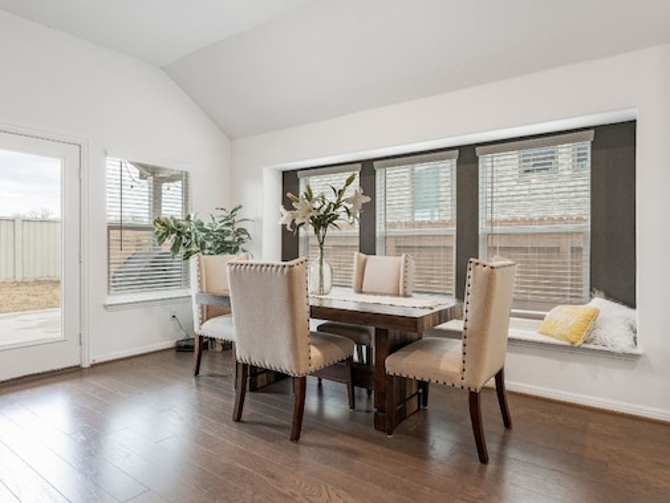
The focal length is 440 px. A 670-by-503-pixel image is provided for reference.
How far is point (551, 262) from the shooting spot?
344cm

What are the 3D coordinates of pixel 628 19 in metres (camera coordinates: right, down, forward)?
(1.82, -1.44, 2.58)

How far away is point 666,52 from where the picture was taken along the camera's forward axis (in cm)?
261

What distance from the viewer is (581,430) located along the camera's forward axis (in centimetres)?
255

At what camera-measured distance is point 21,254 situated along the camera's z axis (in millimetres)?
3754

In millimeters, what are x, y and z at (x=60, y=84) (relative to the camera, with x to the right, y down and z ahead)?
(-2414, -1477, 3998)

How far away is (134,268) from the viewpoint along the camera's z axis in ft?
15.1

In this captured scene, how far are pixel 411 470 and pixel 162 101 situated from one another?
14.3 feet

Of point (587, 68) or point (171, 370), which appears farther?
point (171, 370)

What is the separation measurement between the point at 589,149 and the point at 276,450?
304cm

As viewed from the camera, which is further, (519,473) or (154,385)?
(154,385)

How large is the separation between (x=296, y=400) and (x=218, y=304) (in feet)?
3.75

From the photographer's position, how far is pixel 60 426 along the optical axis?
278 centimetres

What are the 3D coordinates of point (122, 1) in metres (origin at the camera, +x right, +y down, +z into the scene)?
(-1.65, -1.95, 3.50)

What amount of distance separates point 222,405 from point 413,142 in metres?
2.63

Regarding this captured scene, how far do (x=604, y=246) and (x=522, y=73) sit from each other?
1.44 m

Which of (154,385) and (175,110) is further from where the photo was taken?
(175,110)

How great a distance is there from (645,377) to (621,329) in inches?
12.8

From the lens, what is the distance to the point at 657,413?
2.64 m

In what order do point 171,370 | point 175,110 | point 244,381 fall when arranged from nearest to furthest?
point 244,381 → point 171,370 → point 175,110

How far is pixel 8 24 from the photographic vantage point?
3.70 m

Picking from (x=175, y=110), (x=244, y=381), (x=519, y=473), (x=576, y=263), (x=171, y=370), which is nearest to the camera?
(x=519, y=473)

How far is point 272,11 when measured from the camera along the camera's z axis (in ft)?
11.7
